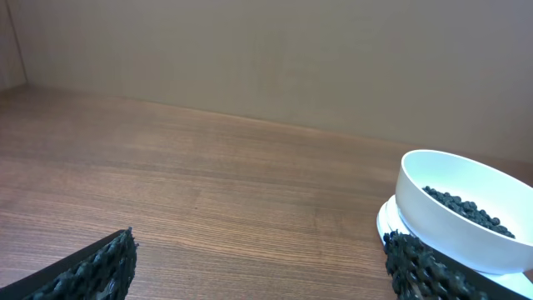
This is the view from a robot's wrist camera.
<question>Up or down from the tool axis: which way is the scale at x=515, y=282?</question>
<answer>down</answer>
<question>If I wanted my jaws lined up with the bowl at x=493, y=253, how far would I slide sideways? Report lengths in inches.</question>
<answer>right: 8.1 in</answer>
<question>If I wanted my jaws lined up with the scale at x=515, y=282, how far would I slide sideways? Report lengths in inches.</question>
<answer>right: 10.1 in</answer>
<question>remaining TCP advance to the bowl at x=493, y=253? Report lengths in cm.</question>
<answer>~10.6 cm</answer>
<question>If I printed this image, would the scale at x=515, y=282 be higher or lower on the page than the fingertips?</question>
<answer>lower</answer>
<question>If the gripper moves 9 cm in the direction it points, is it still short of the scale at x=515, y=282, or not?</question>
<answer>yes</answer>
